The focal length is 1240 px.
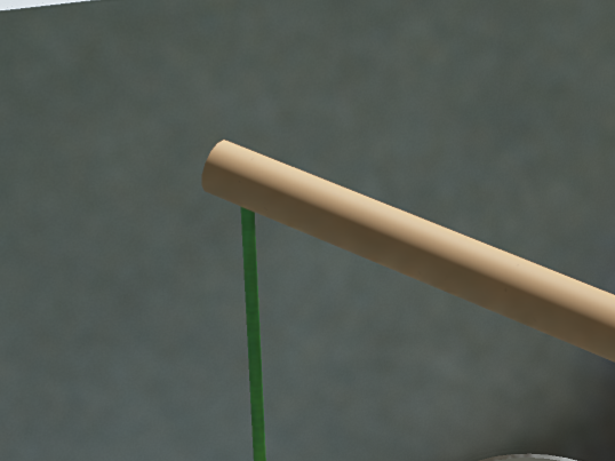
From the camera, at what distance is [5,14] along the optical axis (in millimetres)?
387

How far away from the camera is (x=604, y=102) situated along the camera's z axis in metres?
0.500

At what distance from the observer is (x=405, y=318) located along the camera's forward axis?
0.494 m

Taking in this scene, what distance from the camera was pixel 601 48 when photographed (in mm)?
490

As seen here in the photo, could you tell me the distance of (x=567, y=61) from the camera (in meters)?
0.485

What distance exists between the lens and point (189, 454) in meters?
0.472

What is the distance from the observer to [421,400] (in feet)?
1.678

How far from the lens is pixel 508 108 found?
481 mm

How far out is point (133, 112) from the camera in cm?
41.6
